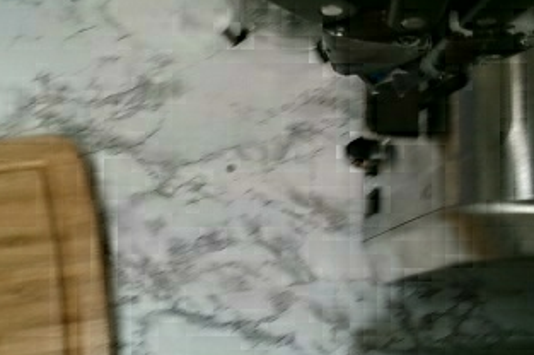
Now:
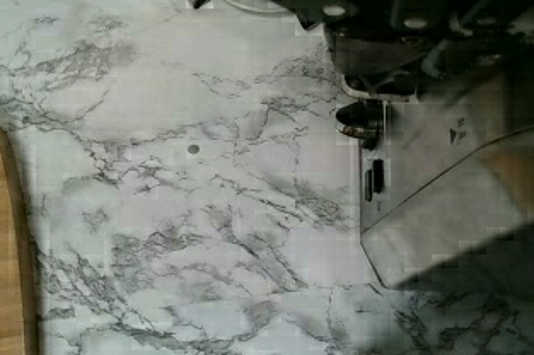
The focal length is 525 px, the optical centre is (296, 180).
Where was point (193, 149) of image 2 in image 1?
[230, 168]
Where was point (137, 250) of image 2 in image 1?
[187, 250]
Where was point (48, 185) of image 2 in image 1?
[117, 198]
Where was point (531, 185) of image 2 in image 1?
[472, 238]
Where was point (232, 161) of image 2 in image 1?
[261, 178]
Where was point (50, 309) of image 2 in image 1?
[120, 297]
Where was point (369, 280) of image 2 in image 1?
[368, 276]
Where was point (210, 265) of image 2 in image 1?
[243, 263]
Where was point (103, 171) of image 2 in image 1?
[159, 187]
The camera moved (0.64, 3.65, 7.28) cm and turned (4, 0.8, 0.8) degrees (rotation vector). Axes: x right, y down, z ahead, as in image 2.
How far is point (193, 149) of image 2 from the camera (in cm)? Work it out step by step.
In image 1: (230, 168)
Lens distortion: small
Corrected for the turn = (230, 168) rotated by (-4, -0.8, -0.8) degrees = (223, 206)
Disparity in y = 206 − 149 = 57 px
Pixels from centre = 206 − 180 = 26 px
Depth = (focal length × move down − pixels from centre × move ahead) / disparity = (525 × 3.65 − 26 × 7.28) / 57 = (1916.25 − 189.28) / 57 = 1726.97 / 57 = 30.3 cm
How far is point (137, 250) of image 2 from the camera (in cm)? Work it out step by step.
In image 1: (187, 250)
Lens distortion: small
Corrected for the turn = (187, 250) rotated by (-4, -0.8, -0.8) degrees = (179, 290)
Disparity in x = 179 − 137 = 42 px
Pixels from centre = 179 − 296 = -117 px
Depth = (focal length × move right − pixels from centre × move ahead) / disparity = (525 × 0.64 − (-117) × 7.28) / 42 = (336 − (-851.76)) / 42 = 1187.76 / 42 = 28.3 cm
